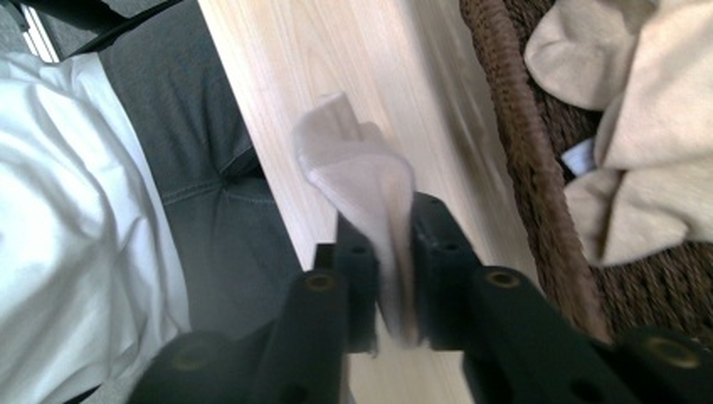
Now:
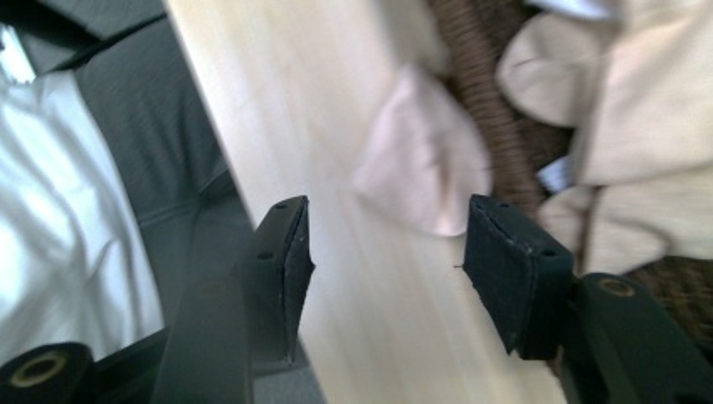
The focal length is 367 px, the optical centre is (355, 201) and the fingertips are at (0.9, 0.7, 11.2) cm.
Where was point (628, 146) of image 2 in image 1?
[655, 130]
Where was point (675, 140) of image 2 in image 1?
[704, 124]
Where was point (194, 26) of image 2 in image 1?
[219, 6]
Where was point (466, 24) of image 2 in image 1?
[493, 7]
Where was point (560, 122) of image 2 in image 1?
[586, 105]
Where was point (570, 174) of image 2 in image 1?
[593, 157]
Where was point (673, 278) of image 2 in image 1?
[691, 263]
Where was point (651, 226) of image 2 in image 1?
[674, 210]
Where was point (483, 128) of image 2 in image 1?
[507, 111]
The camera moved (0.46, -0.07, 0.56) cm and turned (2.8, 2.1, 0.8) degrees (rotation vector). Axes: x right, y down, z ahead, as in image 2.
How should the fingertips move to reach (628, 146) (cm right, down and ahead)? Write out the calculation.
Same point in image 1: (655, 130)
Lens distortion: small
Corrected for the turn = (655, 130) rotated by (-2.8, -2.1, -0.8) degrees = (630, 146)
Disparity in x = 630 - 628 = 2 px, too small to triangulate
Depth ≈ 18.6 cm
Right of the camera ≈ 14.0 cm
Down from the camera ≈ -2.8 cm
From the fingertips = (right, down, depth) - fingertips = (14.0, -2.8, 18.6) - (0.9, 0.7, 11.2) = (13.1, -3.5, 7.4) cm
Would the fingertips close on that exact spot? no
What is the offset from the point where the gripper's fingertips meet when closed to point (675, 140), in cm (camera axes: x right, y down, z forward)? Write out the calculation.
Same point in image 1: (704, 124)
Lens distortion: small
Corrected for the turn = (704, 124) rotated by (-2.8, -2.1, -0.8) degrees = (675, 140)
Disparity in x = 675 - 675 = 0 px, too small to triangulate
Depth ≈ 18.1 cm
Right of the camera = (x - centre x) · depth / focal length = (675 - 355) · 18.1 / 367 = 15.8 cm
Down from the camera = (y - centre y) · depth / focal length = (140 - 201) · 18.1 / 367 = -3.0 cm
From the fingertips = (right, down, depth) - fingertips = (15.8, -3.0, 18.1) - (0.9, 0.7, 11.2) = (14.9, -3.7, 6.9) cm
Would the fingertips close on that exact spot? no
